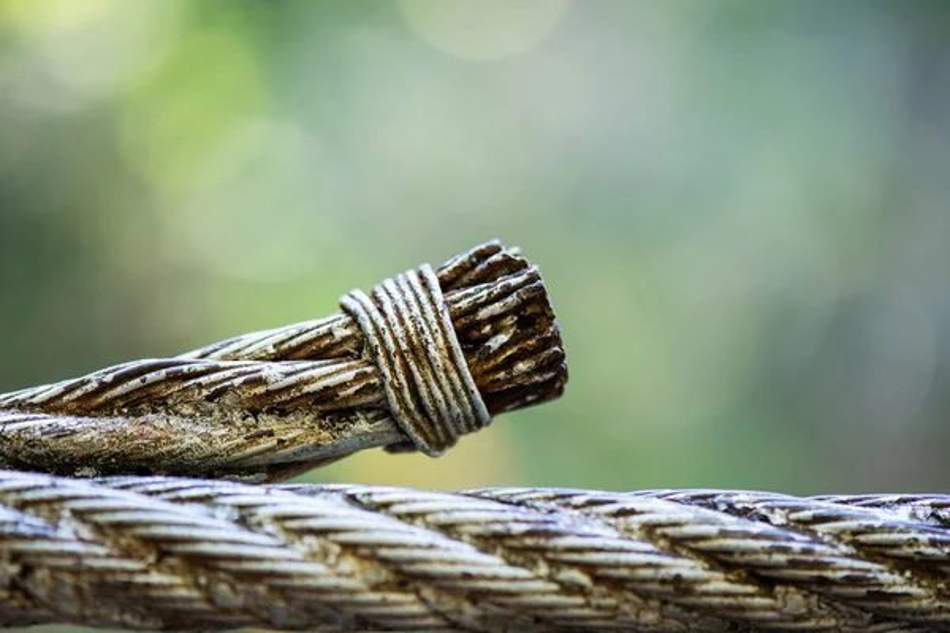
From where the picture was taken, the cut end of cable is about 0.165 m away.
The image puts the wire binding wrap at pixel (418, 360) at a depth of 0.163 m.
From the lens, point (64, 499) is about 0.146 m away.
